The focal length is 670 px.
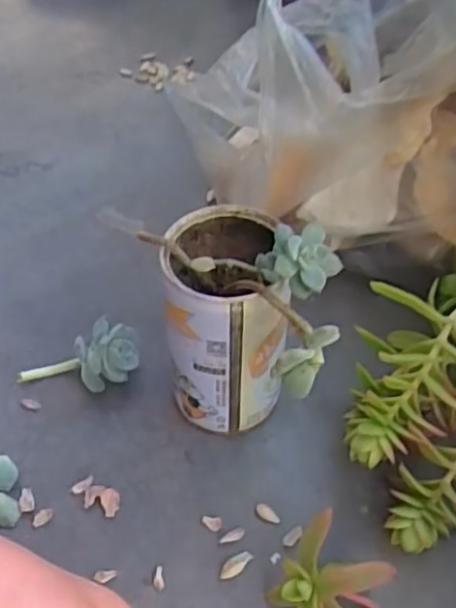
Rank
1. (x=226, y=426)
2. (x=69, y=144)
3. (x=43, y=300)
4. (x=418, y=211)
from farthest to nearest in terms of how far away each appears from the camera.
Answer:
(x=69, y=144) → (x=43, y=300) → (x=418, y=211) → (x=226, y=426)

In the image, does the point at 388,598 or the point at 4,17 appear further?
the point at 4,17

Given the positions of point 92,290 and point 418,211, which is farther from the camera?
point 92,290

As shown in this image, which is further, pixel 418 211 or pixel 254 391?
pixel 418 211

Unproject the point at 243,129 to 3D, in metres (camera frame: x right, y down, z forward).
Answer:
(0.010, -0.113, 0.450)

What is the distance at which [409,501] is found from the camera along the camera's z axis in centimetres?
34.3

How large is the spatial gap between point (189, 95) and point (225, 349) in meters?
0.246

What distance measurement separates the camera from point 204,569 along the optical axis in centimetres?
34.0

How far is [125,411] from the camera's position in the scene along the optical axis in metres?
0.405

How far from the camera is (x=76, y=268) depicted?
491mm

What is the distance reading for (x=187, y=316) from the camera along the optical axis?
0.321m

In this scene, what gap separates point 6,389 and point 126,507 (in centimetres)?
11.6

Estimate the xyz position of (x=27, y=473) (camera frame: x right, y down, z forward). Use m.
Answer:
(-0.116, 0.098, 0.373)

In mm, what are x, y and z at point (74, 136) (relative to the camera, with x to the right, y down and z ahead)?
(-134, -145, 588)

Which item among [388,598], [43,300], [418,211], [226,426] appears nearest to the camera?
[388,598]

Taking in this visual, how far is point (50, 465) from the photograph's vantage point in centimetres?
37.6

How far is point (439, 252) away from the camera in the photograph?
1.452 feet

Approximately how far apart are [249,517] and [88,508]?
8.9 cm

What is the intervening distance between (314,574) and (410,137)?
0.273 metres

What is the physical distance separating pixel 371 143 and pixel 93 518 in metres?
0.283

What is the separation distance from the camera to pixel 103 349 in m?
0.398

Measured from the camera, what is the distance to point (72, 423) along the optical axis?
0.398 meters

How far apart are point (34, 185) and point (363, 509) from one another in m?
0.365
